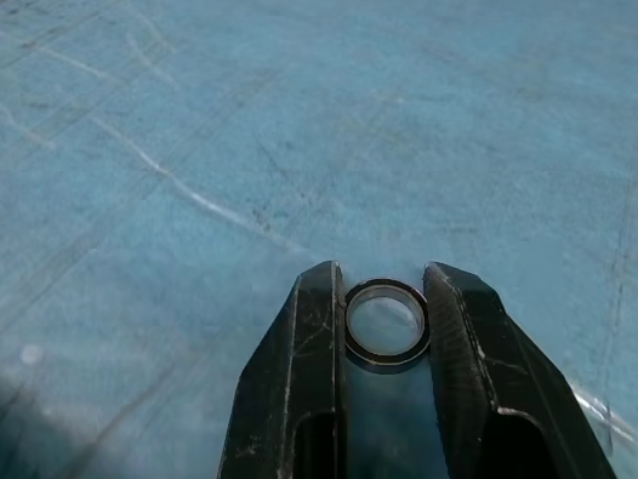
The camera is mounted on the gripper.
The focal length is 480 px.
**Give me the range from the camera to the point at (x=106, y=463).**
84 mm

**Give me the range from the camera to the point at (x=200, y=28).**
172 mm

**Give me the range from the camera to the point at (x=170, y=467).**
83 mm

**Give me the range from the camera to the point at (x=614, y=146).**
140 mm

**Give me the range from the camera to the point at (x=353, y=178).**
128 mm

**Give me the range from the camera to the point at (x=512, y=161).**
134 mm

